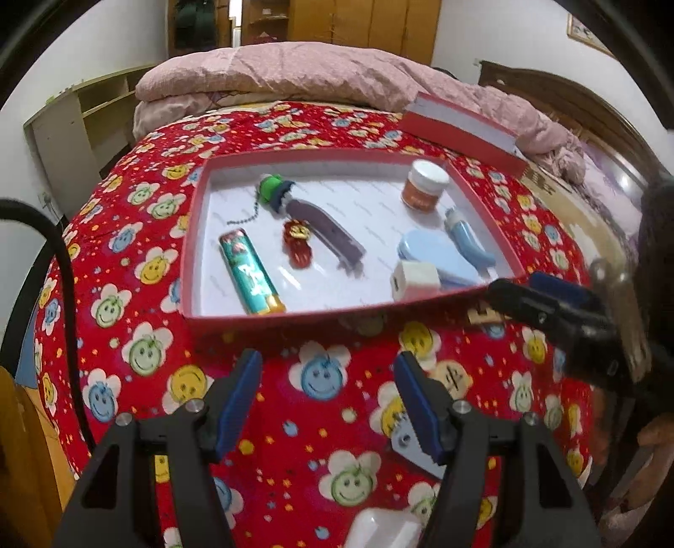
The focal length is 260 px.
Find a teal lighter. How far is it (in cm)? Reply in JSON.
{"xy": [258, 294], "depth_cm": 16.8}
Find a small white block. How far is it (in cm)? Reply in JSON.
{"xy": [413, 280], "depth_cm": 17.3}
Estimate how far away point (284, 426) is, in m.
0.138
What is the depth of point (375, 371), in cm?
16.3
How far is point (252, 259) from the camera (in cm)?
18.1
